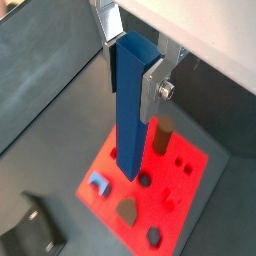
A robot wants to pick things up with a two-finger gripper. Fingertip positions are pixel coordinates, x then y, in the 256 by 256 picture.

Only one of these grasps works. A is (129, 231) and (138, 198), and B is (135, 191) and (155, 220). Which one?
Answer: A

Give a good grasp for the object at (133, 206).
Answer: [[116, 223], [139, 198]]

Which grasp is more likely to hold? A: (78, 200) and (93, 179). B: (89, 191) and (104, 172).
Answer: B

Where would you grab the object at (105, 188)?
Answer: [[96, 195], [106, 174]]

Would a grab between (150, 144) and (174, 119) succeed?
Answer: Yes

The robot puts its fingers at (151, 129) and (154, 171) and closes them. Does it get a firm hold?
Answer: No

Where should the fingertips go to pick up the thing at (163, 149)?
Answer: [[151, 127], [175, 139]]

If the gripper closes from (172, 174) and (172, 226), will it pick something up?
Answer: Yes

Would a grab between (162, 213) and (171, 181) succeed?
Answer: Yes

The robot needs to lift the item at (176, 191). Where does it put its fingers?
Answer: [[159, 194], [181, 203]]

